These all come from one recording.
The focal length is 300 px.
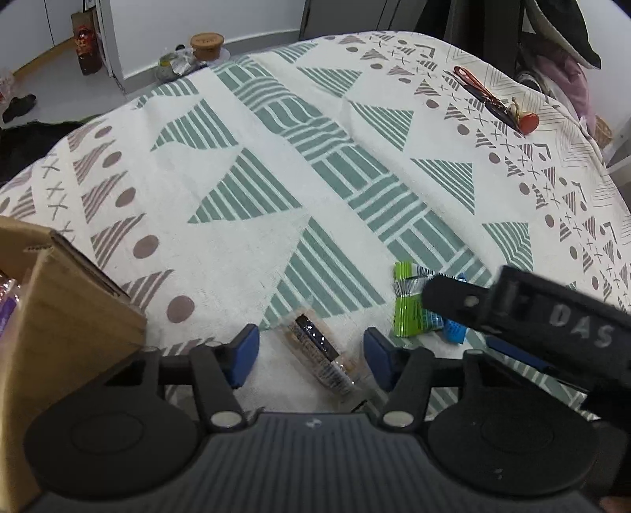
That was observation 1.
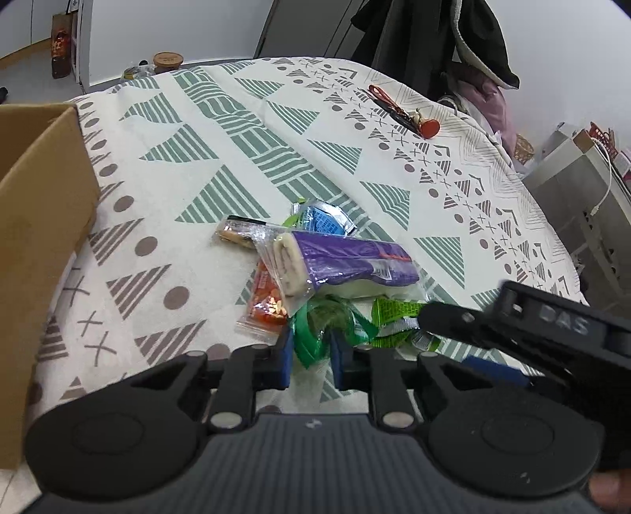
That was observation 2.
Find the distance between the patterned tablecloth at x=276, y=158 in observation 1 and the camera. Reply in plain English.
It's about 212 mm away.

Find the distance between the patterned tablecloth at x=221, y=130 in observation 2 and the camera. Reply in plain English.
281 mm or so.

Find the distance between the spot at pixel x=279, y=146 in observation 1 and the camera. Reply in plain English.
218 mm, roughly.

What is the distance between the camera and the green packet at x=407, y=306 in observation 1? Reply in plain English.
Maybe 173 mm.

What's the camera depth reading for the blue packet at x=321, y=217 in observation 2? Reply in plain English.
Close to 227 mm.

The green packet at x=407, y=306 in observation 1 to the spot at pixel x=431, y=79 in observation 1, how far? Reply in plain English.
My estimate is 320 mm.

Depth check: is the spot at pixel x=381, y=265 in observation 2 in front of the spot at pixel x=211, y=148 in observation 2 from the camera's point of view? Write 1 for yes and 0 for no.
1

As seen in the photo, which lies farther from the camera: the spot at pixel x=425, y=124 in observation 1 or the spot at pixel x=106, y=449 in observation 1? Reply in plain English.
The spot at pixel x=425, y=124 in observation 1, it's more distant.

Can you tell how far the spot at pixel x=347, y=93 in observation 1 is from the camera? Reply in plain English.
Depth: 261 mm.

